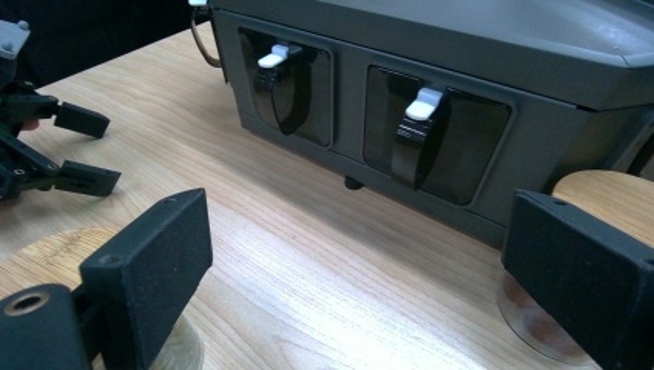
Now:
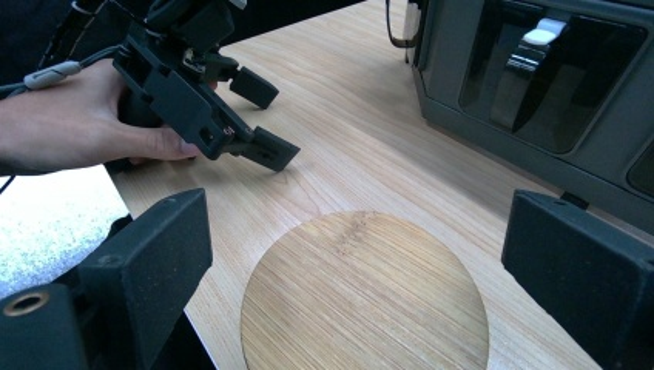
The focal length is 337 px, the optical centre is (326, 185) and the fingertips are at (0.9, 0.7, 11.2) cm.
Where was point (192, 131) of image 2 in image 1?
out of view
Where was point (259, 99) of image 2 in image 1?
[91, 130]
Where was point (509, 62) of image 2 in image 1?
[258, 81]
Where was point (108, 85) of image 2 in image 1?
out of view
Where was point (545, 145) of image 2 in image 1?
[317, 141]
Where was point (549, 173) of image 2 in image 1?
[330, 162]
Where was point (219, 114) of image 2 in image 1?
[11, 157]
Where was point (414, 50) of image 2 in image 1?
[225, 70]
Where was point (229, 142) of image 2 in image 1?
[24, 181]
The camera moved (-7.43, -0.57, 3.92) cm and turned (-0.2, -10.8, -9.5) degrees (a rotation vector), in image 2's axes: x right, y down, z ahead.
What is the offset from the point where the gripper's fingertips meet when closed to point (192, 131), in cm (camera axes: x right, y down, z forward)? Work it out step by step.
In image 1: out of view, so can't triangulate
Estimated depth ~ 16.7 cm
Right of the camera = (x - centre x) * depth / focal length = (192 - 326) * 16.7 / 337 = -6.6 cm
Down from the camera = (y - centre y) * depth / focal length = (131 - 185) * 16.7 / 337 = -2.7 cm
From the fingertips = (right, down, depth) - fingertips = (-6.6, -2.7, 16.7) - (0.9, 0.7, 11.2) = (-7.5, -3.4, 5.5) cm
Between the fingers? no
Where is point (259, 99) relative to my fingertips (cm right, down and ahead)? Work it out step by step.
In image 1: (91, 130)
Lens distortion: small
Corrected for the turn = (91, 130) rotated by (0.2, 10.8, 9.5) degrees = (186, 105)
Parallax in x = 186 - 259 = -73 px
Pixels from centre = 186 - 326 = -140 px
Depth = (focal length * move right - pixels from centre * move ahead) / parallax = (337 * (-7.43) - (-140) * 3.92) / (-73) = (-2503.91 - (-548.8)) / (-73) = -1955.11 / (-73) = 26.8 cm
Right of the camera = (x - centre x) * depth / focal length = (259 - 326) * 26.8 / 337 = -5.3 cm
Down from the camera = (y - centre y) * depth / focal length = (99 - 185) * 26.8 / 337 = -6.8 cm
From the fingertips = (right, down, depth) - fingertips = (-5.3, -6.8, 26.8) - (0.9, 0.7, 11.2) = (-6.2, -7.5, 15.6) cm
Between the fingers? no
